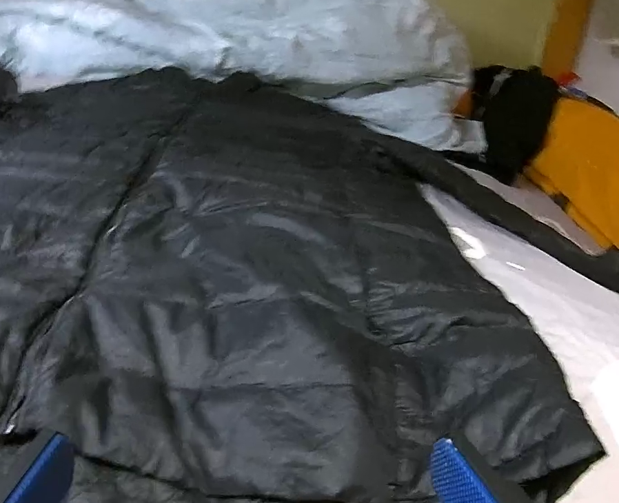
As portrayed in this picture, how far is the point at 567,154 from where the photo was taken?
2.499 ft

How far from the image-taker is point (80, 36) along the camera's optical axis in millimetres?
621

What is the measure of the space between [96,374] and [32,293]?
7.5cm

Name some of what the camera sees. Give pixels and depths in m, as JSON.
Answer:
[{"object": "long black quilted puffer coat", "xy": [187, 274], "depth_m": 0.227}]

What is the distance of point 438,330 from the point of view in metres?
0.227

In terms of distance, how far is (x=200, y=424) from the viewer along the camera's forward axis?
0.503ft

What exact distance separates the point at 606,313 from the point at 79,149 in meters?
0.555

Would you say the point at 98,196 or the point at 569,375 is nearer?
the point at 569,375

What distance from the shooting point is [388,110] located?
74.0cm

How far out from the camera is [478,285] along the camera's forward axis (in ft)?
0.922

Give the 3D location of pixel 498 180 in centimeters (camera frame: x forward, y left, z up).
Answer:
(74.0, -35.9, 14.3)

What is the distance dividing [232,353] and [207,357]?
0.012 meters

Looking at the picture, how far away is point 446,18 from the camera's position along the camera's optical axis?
2.371 feet

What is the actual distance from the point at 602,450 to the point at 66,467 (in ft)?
0.612

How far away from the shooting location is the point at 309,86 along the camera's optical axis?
725mm

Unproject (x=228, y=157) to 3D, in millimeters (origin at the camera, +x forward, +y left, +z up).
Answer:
(405, 77, 94)

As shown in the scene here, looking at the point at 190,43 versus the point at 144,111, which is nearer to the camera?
the point at 144,111

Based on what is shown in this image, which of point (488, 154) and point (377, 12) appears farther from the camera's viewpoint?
point (488, 154)
